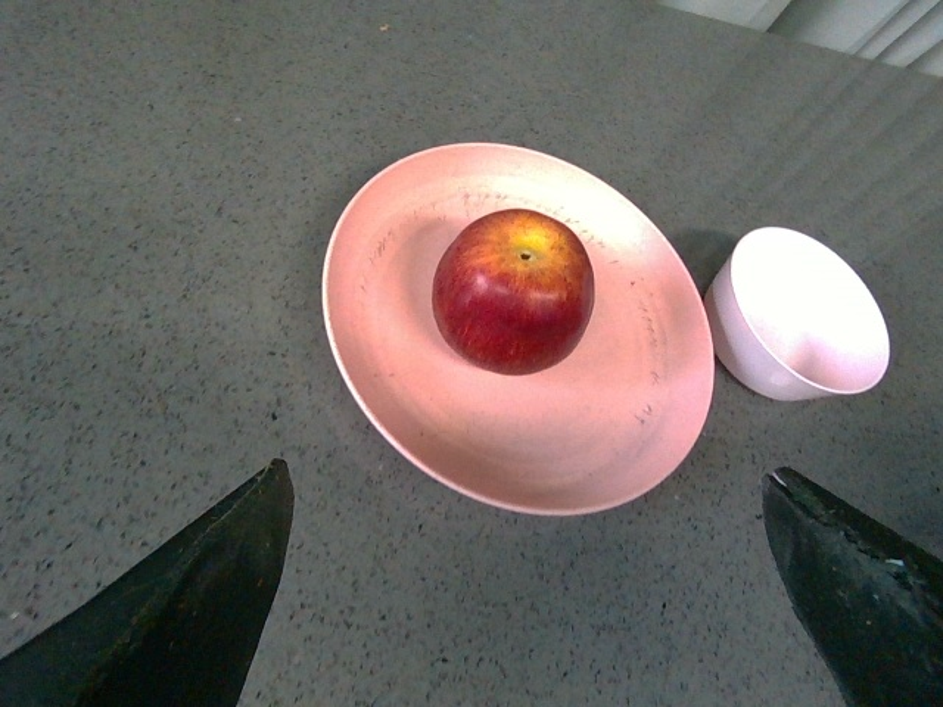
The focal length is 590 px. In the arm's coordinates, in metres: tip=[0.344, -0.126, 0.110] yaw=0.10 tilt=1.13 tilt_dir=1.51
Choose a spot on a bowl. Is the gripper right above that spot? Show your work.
Bowl: at (797, 323)
Where the gripper would land: (342, 632)
Error right in the image ≈ 0.283 m
Error up in the image ≈ 0.212 m
Image right, in the arm's axes = (cos(yaw), sin(yaw)) = (cos(0.10), sin(0.10)) = (0.995, 0.100)
Image up, in the arm's axes = (-sin(yaw), cos(yaw)) = (-0.100, 0.995)
Move = error right × image right + error up × image up = 0.283 × (0.995, 0.100) + 0.212 × (-0.100, 0.995) = (0.260, 0.239) m
Goal = tip + move = (0.344, -0.126) + (0.260, 0.239) = (0.604, 0.113) m
Length of the move = √(0.260² + 0.239²) = 0.353 m
Lined up (within 0.02 m)? 0.353 ≥ 0.02, so no
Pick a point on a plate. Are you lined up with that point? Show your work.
Plate: at (581, 435)
Where the gripper would land: (342, 632)
Error right in the image ≈ 0.111 m
Error up in the image ≈ 0.103 m
Image right, in the arm's axes = (cos(yaw), sin(yaw)) = (cos(0.10), sin(0.10)) = (0.995, 0.100)
Image up, in the arm's axes = (-sin(yaw), cos(yaw)) = (-0.100, 0.995)
Move = error right × image right + error up × image up = 0.111 × (0.995, 0.100) + 0.103 × (-0.100, 0.995) = (0.100, 0.114) m
Goal = tip + move = (0.344, -0.126) + (0.100, 0.114) = (0.444, -0.012) m
Length of the move = √(0.100² + 0.114²) = 0.152 m
Lined up (within 0.02 m)? 0.152 ≥ 0.02, so no
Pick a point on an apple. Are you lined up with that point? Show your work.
Apple: at (512, 283)
Where the gripper would land: (342, 632)
Error right in the image ≈ 0.043 m
Error up in the image ≈ 0.136 m
Image right, in the arm's axes = (cos(yaw), sin(yaw)) = (cos(0.10), sin(0.10)) = (0.995, 0.100)
Image up, in the arm's axes = (-sin(yaw), cos(yaw)) = (-0.100, 0.995)
Move = error right × image right + error up × image up = 0.043 × (0.995, 0.100) + 0.136 × (-0.100, 0.995) = (0.029, 0.140) m
Goal = tip + move = (0.344, -0.126) + (0.029, 0.140) = (0.373, 0.014) m
Length of the move = √(0.029² + 0.140²) = 0.143 m
Lined up (within 0.02 m)? 0.143 ≥ 0.02, so no
